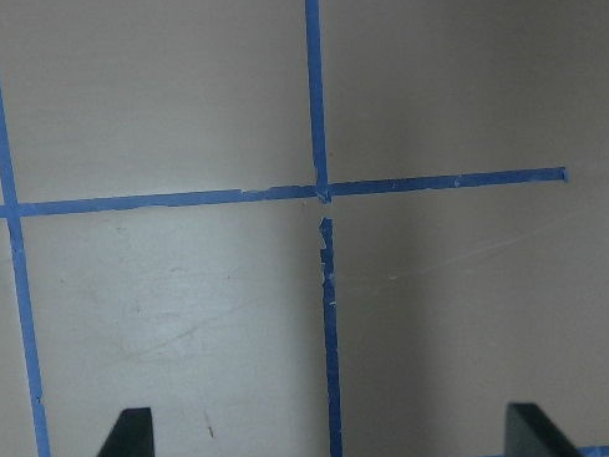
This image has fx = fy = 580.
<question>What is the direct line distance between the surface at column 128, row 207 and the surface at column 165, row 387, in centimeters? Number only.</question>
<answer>15.1</answer>
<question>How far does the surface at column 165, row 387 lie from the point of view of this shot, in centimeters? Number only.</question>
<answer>47.0</answer>
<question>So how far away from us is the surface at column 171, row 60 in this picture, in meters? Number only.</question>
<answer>0.421</answer>
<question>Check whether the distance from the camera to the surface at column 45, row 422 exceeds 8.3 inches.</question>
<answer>yes</answer>
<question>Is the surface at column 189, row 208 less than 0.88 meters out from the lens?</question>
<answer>yes</answer>
